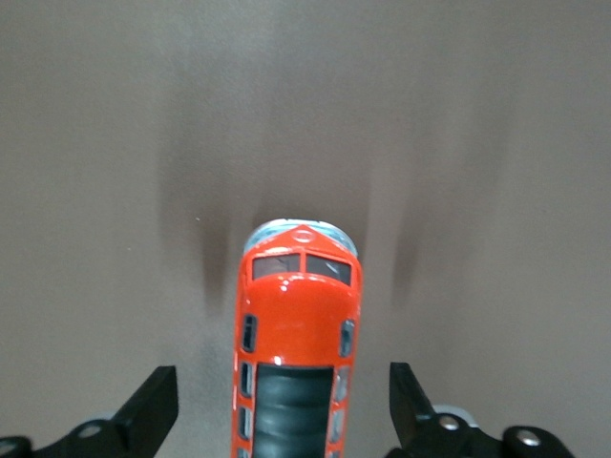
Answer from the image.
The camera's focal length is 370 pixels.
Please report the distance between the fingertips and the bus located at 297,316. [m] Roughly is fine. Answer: 0.05 m
